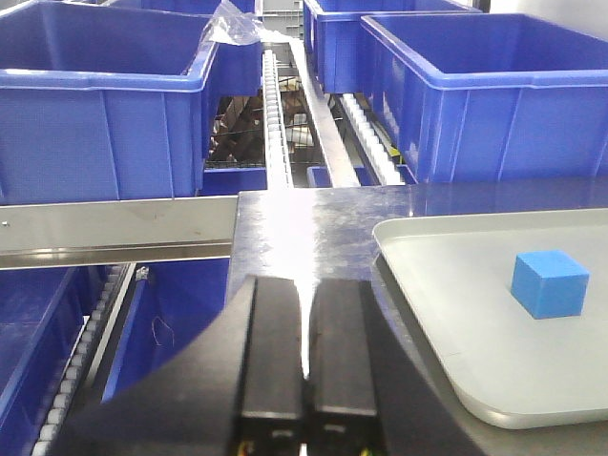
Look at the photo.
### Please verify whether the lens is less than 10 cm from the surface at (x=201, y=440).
yes

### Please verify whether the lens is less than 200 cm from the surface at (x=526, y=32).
yes

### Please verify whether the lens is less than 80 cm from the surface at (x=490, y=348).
yes

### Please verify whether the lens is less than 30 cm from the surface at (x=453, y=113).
no

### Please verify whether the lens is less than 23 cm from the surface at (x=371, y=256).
no

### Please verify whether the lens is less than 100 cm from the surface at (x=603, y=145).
yes

